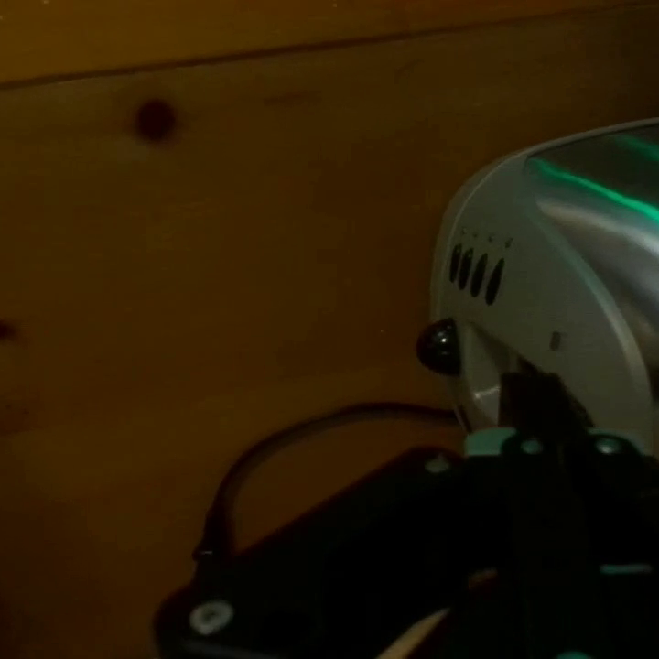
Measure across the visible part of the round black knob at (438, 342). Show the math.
Physical size ≈ 2.2 cm
Edge pixels: (438, 320), (438, 372)
Apparent size = 372 - 320 = 52 px
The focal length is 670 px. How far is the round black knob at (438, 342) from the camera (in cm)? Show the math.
Distance from the camera = focal length · physical size / apparent size = 670 · 2.2 / 52 = 28.3 cm
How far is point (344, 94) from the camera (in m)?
0.314
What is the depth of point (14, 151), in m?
0.297
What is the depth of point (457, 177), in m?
0.334
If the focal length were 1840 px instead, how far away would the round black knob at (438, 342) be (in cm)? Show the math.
Distance from the camera = focal length · physical size / apparent size = 1840 · 2.2 / 52 = 77.8 cm
